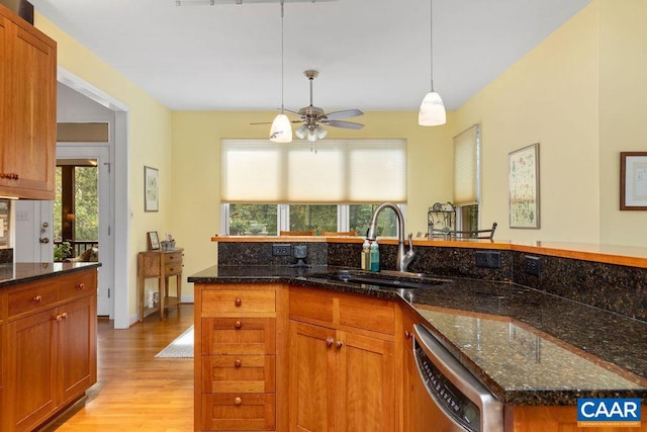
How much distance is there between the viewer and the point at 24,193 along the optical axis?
103 inches

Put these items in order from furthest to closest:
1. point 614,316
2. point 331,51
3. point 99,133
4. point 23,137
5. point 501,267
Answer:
point 99,133 > point 331,51 > point 23,137 > point 501,267 > point 614,316

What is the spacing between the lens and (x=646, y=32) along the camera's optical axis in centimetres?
289

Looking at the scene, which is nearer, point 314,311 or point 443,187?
point 314,311

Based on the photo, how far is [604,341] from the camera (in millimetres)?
1018

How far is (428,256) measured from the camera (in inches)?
90.0

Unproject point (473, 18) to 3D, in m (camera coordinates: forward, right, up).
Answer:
(3.27, 1.13, 1.48)

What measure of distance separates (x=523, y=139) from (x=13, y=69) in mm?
3946

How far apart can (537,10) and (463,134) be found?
2506 millimetres

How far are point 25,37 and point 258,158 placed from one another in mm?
3534

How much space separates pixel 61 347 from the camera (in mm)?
2453

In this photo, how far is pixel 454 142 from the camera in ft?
19.6

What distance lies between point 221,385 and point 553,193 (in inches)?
115

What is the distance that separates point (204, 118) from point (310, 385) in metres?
4.79

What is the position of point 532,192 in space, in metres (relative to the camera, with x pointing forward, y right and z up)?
(3.84, 1.84, 0.21)

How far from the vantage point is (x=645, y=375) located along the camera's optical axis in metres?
0.79

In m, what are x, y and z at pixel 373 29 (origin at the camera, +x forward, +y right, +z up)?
(3.48, 0.40, 1.49)

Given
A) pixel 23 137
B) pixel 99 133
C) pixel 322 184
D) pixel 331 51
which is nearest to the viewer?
pixel 23 137

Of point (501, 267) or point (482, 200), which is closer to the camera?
point (501, 267)

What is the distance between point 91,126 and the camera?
16.1 ft

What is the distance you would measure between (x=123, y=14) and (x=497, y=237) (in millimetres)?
4058

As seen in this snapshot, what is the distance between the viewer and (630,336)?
42.1 inches

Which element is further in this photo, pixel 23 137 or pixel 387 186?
pixel 387 186
